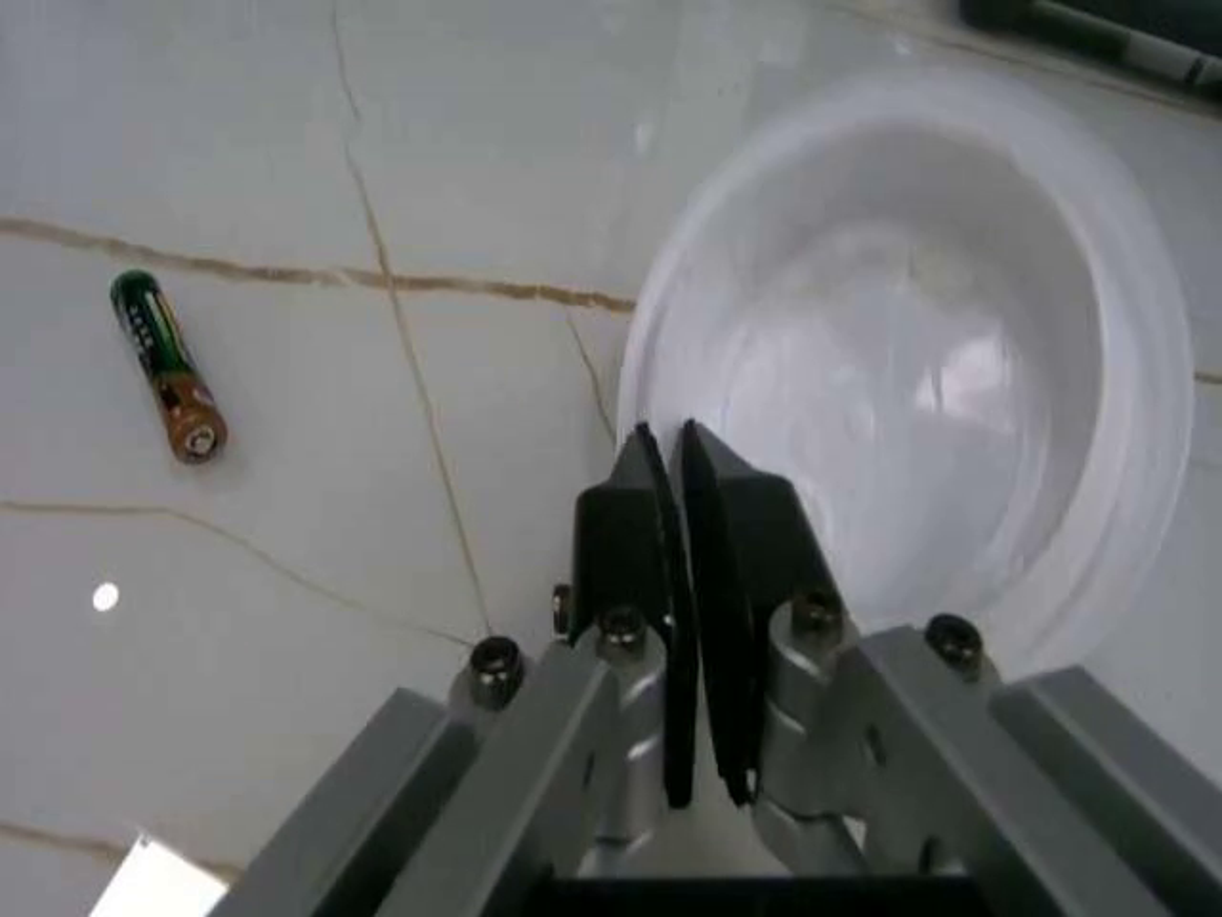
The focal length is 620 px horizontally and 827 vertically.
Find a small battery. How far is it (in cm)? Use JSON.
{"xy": [168, 365], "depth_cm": 12.9}
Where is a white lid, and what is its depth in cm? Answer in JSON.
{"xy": [953, 363], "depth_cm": 14.0}
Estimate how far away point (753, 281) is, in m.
0.15
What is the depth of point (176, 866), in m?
0.09
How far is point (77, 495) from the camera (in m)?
0.12
